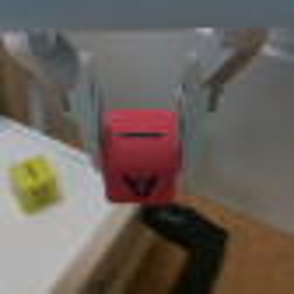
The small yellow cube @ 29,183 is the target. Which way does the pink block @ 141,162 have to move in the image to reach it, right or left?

left

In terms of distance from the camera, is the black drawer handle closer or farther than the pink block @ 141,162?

farther

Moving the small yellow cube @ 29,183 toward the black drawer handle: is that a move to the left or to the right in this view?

right

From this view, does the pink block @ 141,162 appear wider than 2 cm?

yes

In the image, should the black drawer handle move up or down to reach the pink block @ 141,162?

up

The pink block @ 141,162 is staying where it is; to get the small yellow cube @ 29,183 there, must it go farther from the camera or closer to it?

closer

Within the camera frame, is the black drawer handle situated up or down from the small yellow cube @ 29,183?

down

